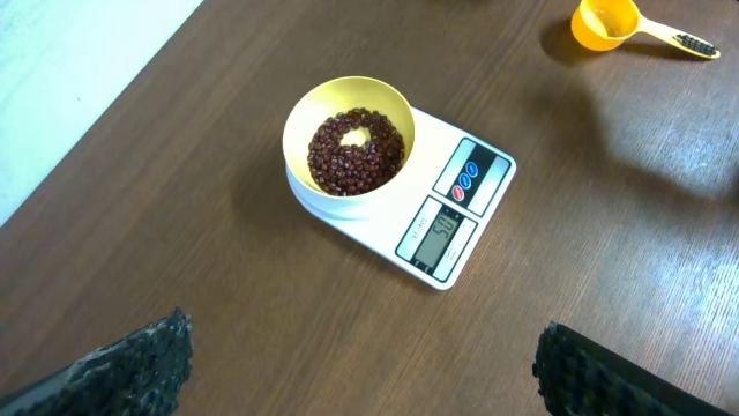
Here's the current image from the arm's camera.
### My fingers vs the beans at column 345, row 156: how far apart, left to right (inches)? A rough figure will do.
1 inch left

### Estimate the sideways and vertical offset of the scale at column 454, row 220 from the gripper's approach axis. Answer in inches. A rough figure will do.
3 inches right, 4 inches down

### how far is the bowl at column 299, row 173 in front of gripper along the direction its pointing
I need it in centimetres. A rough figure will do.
approx. 25 centimetres

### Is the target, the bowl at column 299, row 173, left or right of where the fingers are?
left

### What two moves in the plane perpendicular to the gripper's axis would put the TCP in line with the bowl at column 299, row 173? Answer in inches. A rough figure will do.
3 inches left, 2 inches down

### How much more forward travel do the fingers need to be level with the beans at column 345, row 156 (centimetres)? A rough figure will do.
approx. 28 centimetres

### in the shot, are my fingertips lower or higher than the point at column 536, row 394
higher

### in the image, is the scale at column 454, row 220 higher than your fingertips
yes

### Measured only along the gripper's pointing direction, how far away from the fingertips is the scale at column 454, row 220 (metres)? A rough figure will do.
approx. 0.25 metres

